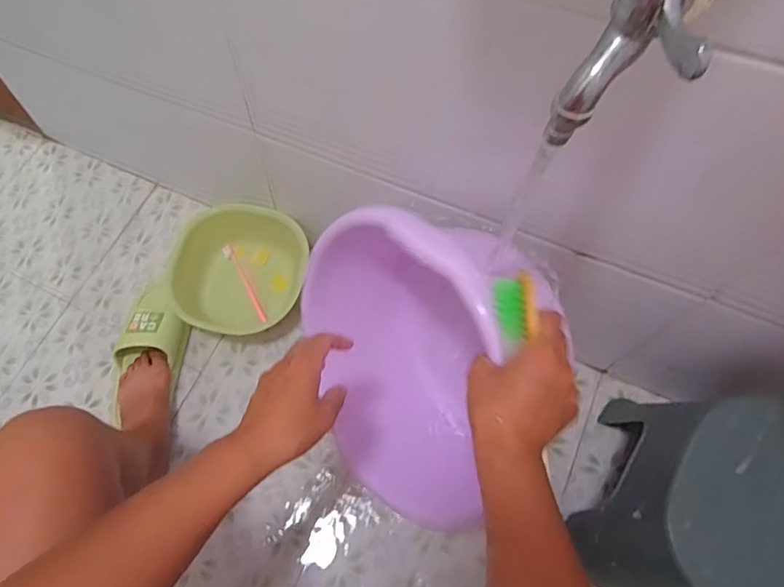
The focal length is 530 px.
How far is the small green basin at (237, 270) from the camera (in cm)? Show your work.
Edges: (167, 269), (306, 268)
Real size ~ 24.9 cm
Size in pixels = sqrt((306 - 167)**2 + (269 - 268)**2) = 139 px
Depth = focal length * real size / size in pixels = 530 * 24.9 / 139 = 94.9 cm
